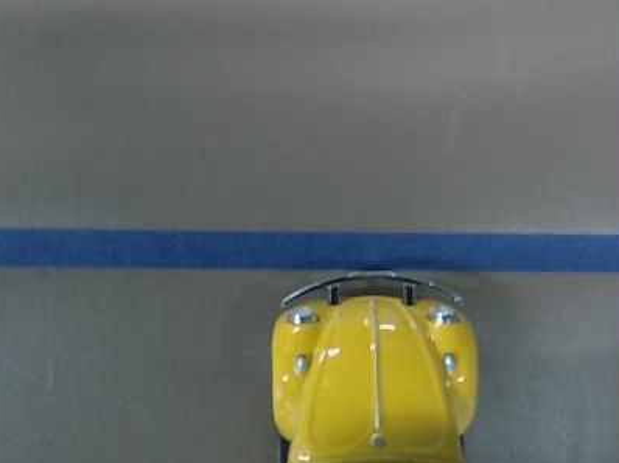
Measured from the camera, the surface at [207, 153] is 19.2 centimetres away.
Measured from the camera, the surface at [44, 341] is 18.6 centimetres away.
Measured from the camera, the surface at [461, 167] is 19.2 centimetres away.
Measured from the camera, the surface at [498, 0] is 19.7 centimetres away.
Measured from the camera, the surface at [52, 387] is 18.5 centimetres away.
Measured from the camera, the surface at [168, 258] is 18.9 centimetres away.
